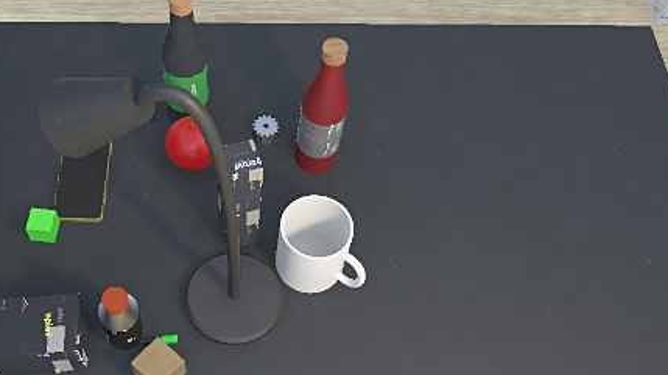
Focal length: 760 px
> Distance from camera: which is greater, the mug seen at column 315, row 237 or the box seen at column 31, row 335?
the mug
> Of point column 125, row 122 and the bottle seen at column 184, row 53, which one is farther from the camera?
the bottle seen at column 184, row 53
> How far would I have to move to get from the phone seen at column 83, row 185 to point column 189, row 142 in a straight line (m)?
~0.163 meters
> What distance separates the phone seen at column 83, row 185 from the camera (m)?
~1.044 meters
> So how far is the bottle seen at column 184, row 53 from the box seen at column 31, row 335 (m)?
~0.407 meters
